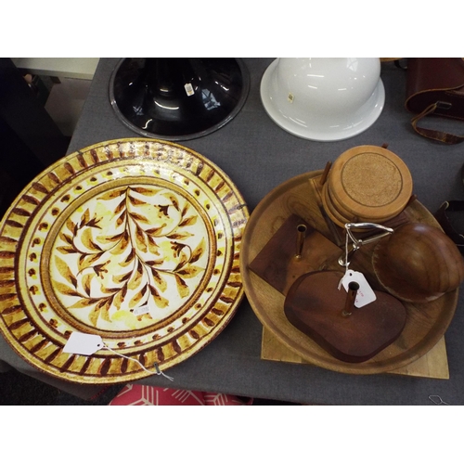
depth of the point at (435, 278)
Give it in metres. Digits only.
0.919
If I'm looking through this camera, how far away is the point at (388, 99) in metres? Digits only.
1.318
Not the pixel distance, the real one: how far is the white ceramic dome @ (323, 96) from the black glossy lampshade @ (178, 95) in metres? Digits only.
0.316
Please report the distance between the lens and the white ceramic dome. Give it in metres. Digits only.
1.163
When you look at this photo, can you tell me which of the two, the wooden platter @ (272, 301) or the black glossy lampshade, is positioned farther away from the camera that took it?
black glossy lampshade
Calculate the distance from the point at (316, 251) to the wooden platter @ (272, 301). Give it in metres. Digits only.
0.122
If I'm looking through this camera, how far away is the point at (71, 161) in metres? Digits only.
1.224
